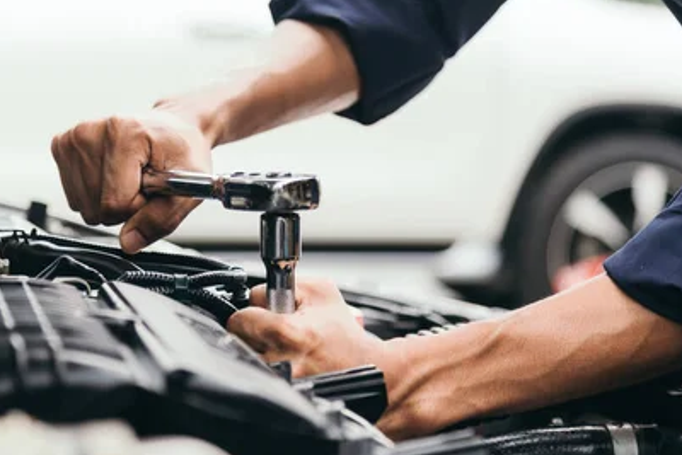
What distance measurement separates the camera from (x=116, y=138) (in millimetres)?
1253

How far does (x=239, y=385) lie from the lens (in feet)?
2.32

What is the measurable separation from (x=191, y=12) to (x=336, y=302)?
2.42 meters

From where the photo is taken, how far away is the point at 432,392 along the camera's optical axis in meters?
1.09

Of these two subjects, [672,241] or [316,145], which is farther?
[316,145]

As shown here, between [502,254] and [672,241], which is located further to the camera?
[502,254]

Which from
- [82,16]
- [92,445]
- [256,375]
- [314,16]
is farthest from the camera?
[82,16]

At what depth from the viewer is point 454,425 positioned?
1100 millimetres

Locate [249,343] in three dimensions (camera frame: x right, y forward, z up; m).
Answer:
(-0.07, 1.05, -0.09)

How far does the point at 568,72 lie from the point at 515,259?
52 cm

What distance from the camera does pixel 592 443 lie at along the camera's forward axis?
102 centimetres

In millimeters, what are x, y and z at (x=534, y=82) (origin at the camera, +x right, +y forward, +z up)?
(516, 3651, 387)

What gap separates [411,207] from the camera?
3.68 meters

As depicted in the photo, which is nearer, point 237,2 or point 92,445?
point 92,445

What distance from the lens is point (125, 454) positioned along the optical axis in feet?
2.01

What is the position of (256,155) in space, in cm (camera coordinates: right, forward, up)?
(-22, 350, 19)

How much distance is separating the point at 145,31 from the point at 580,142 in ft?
3.99

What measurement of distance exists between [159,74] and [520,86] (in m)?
0.97

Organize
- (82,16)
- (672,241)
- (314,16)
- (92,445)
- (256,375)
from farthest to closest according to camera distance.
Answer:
(82,16) → (314,16) → (672,241) → (256,375) → (92,445)

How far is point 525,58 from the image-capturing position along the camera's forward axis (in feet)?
12.0

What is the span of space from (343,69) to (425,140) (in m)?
2.09

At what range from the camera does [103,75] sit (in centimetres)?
332

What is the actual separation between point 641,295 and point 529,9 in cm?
270
